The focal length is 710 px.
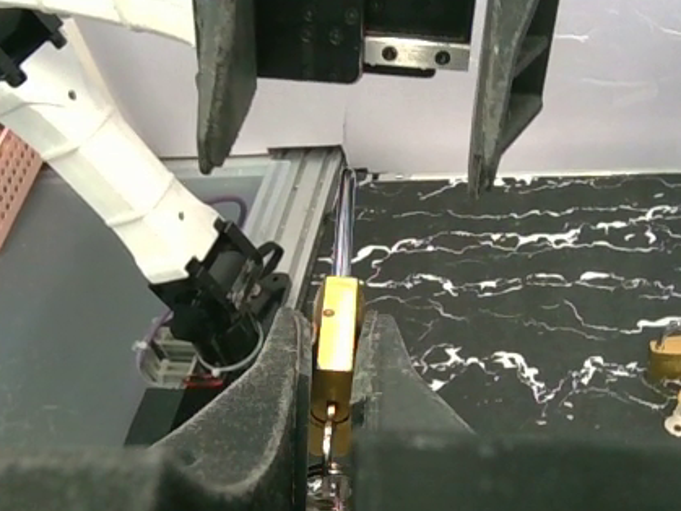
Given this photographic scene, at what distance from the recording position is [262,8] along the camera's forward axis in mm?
237

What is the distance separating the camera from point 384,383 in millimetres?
99

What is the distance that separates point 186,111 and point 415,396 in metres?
0.840

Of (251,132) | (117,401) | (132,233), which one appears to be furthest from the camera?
(251,132)

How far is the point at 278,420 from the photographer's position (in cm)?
8.7

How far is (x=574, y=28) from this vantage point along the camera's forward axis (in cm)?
69.5

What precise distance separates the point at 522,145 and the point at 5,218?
64.1cm

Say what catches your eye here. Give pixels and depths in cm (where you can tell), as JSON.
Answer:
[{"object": "padlock", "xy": [338, 321], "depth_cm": 13.4}, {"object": "key", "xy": [329, 419]}]

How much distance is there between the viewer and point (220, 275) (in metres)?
0.586

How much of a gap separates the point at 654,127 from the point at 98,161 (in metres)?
0.582

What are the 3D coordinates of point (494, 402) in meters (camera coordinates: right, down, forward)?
(0.132, 0.125, 0.596)

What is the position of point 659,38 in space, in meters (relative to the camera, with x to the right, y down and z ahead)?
(0.320, -0.218, 0.684)

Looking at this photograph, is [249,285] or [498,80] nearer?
[498,80]

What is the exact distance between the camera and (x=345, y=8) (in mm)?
237

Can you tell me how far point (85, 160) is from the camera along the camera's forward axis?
0.515m

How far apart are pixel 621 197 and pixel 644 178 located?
0.041 meters

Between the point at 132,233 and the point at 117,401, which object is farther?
the point at 117,401

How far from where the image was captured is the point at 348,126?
2.803ft
